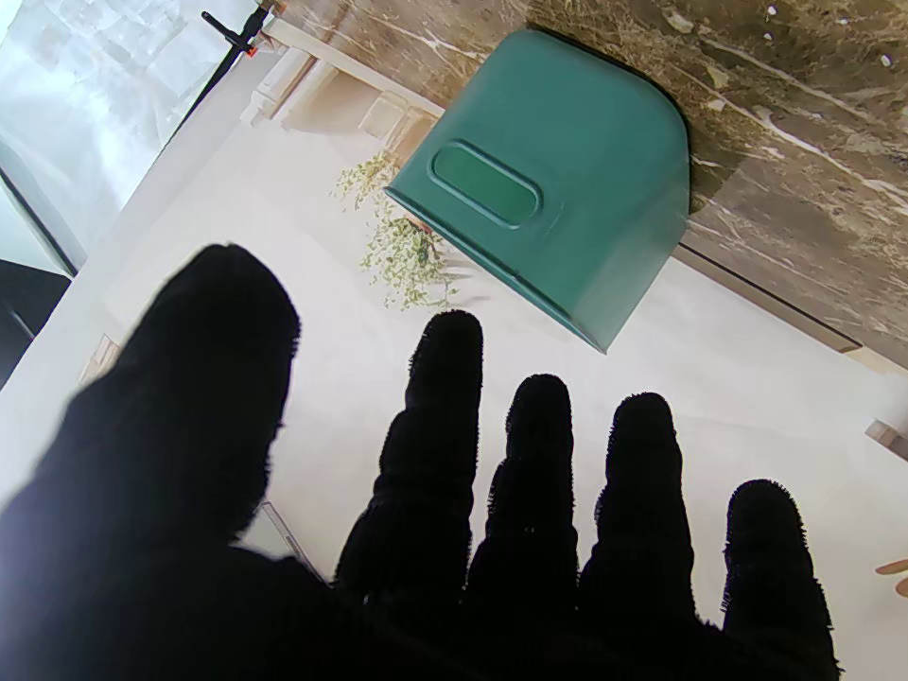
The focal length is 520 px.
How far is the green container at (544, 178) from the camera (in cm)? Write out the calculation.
Physical size ~ 14.6 cm
Opposite edges: (492, 274), (636, 75)
Size in the image = sqrt((636 - 492)**2 + (274 - 75)**2) = 246 px
Depth = focal length * physical size / size in the image = 520 * 14.6 / 246 = 30.9 cm
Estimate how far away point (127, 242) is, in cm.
105.6
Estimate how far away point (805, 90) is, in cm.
23.3
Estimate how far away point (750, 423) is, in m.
0.57
